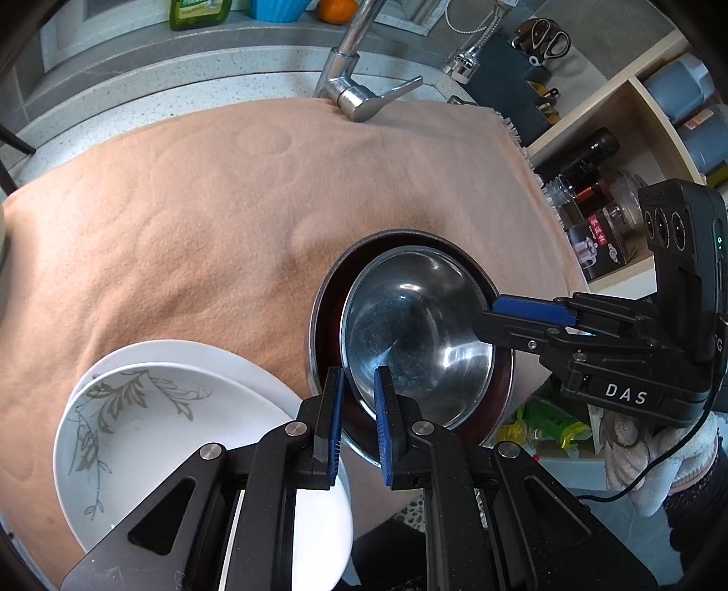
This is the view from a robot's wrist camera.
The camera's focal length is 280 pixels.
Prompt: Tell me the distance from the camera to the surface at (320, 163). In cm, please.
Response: 23.2

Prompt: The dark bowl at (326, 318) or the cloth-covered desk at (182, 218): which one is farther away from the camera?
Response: cloth-covered desk

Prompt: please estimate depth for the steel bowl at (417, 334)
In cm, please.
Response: 16.6

